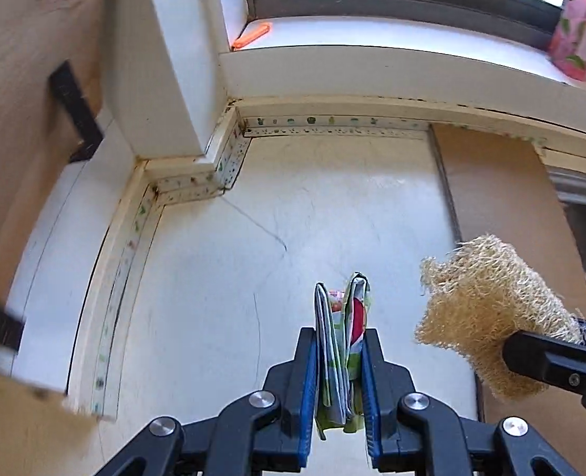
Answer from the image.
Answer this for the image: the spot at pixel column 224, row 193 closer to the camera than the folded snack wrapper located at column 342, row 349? nope
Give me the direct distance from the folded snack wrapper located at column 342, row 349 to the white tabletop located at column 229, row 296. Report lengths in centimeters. 20.8
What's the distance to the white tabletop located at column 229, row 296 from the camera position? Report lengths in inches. 11.8
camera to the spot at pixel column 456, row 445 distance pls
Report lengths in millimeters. 55
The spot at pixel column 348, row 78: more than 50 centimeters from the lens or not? nope
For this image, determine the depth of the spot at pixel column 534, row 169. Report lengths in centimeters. 34.0
